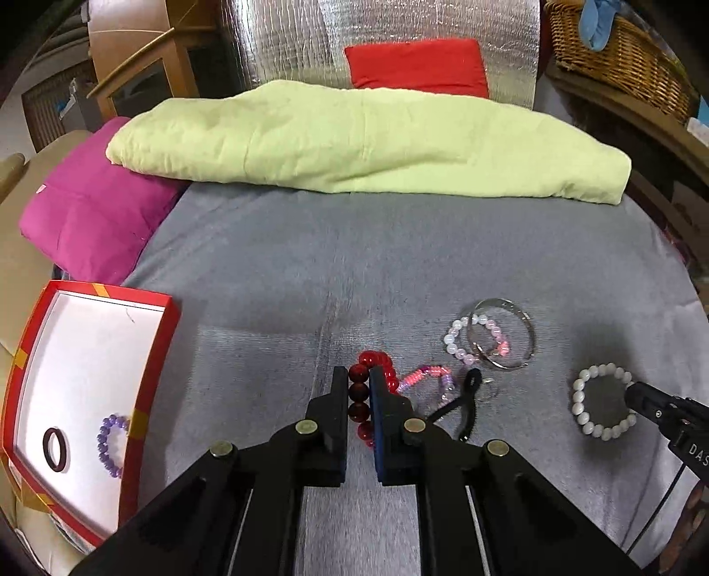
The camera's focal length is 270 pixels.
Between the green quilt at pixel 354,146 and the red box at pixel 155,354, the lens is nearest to the red box.
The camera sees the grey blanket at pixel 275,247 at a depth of 28.6 centimeters.
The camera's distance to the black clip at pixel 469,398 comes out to 16.0 centimeters.
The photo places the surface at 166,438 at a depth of 16.6 centimeters.
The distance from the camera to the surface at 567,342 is 17.9 centimeters.
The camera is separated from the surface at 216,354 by 21.3 centimeters.
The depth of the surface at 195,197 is 36.7 centimeters.
